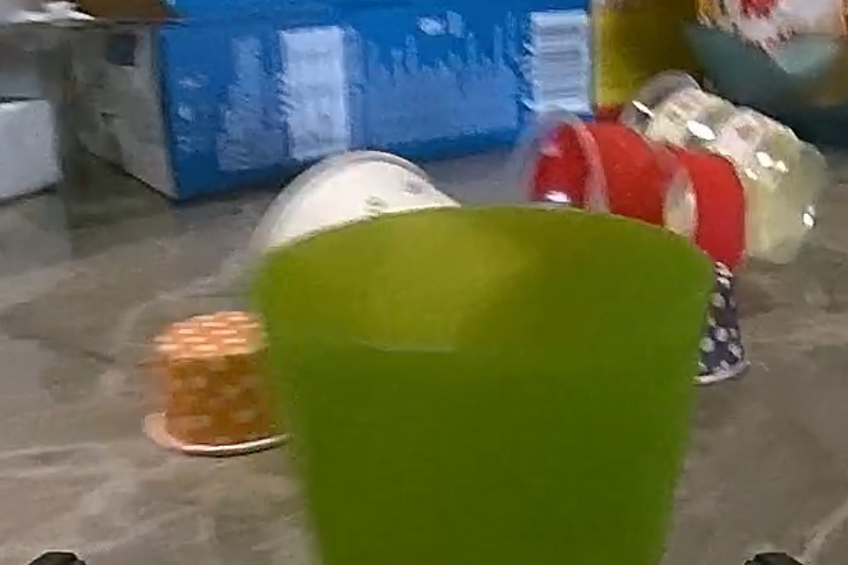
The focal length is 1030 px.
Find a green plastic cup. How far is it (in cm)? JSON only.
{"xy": [485, 381], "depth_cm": 13.5}
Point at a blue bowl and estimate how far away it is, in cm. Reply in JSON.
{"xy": [836, 89], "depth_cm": 60.1}
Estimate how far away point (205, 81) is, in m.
0.56
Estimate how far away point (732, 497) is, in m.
0.25
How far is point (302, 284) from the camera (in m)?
0.17
